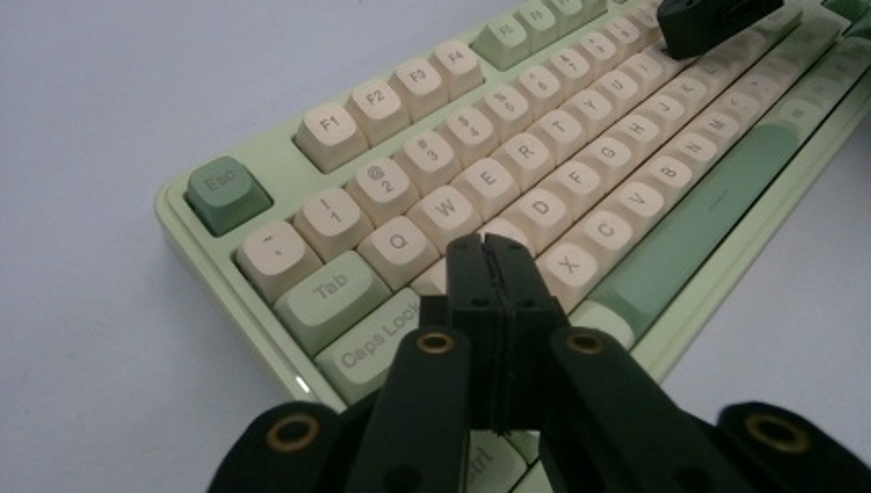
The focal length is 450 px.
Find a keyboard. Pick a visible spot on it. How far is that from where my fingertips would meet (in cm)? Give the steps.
Where the fingertips would meet: at (473, 276), depth ≈ 11.4 cm
Keyboard: at (576, 144), depth ≈ 16.0 cm
Ahead = object depth − fingertip depth = 16.0 − 11.4 = 4.6 cm
Right of the fingertips ≈ 4.1 cm
Down from the fingertips ≈ -4.4 cm
Straight-line distance = √(ahead² + right² + down²) = √(4.6² + 4.1² + (-4.4)²) = 7.6 cm
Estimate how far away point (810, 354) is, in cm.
15.3
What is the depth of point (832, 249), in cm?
17.8
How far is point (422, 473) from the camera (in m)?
0.046
